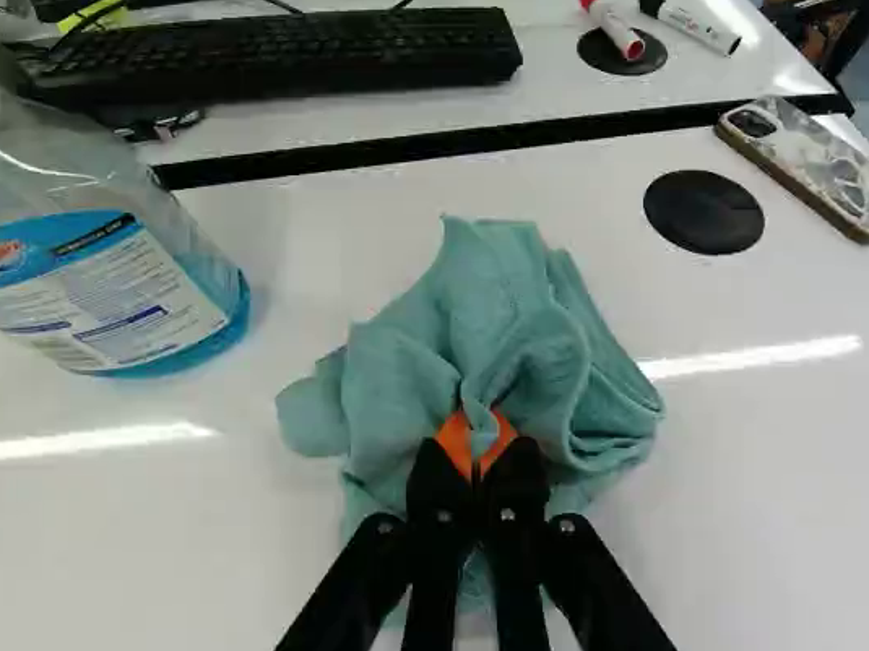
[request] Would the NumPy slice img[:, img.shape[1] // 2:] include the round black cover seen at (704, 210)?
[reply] yes
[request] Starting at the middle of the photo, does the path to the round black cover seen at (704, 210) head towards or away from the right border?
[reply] towards
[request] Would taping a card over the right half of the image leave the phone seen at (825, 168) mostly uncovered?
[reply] no
